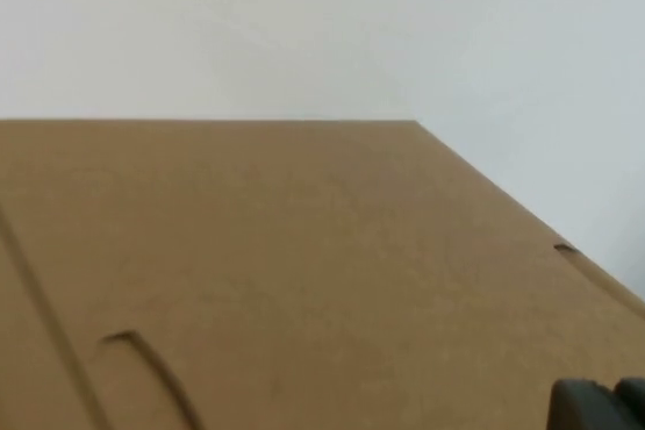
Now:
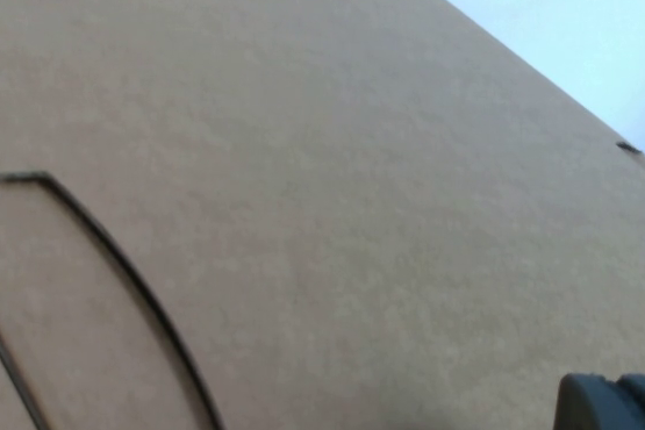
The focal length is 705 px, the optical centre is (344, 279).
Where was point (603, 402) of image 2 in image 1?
on the gripper
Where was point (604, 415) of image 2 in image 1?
on the gripper
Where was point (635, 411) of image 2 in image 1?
on the gripper
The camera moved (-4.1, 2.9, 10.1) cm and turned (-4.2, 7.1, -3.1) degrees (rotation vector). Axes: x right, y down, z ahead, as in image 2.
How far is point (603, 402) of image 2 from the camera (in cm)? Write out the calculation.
Same point in image 1: it moves with the camera, so can't triangulate
Depth ≈ 10.3 cm
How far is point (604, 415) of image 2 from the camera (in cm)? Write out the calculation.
Same point in image 1: it moves with the camera, so can't triangulate
Depth ≈ 9.9 cm
